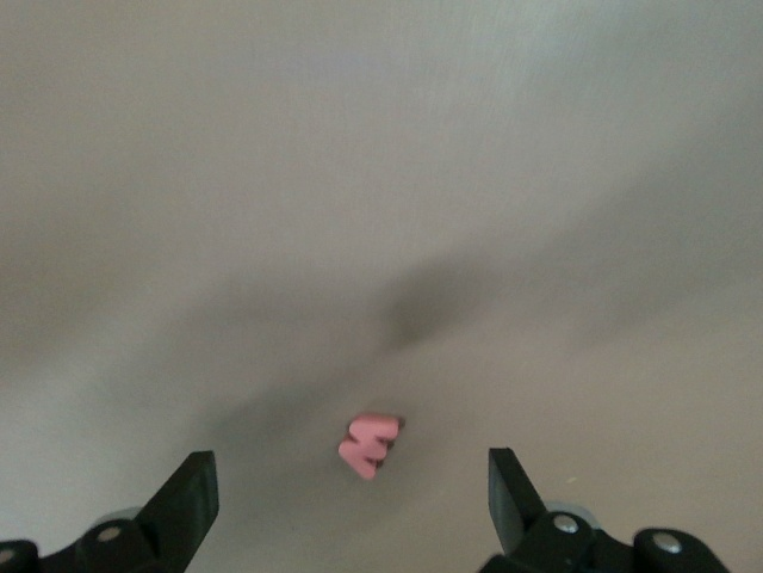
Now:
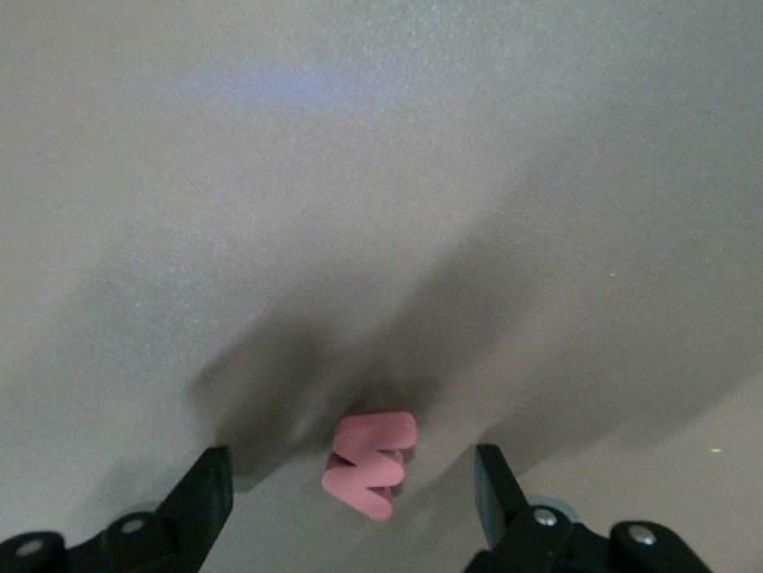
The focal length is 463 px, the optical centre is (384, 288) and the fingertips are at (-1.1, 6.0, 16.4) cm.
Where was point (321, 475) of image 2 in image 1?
[338, 445]
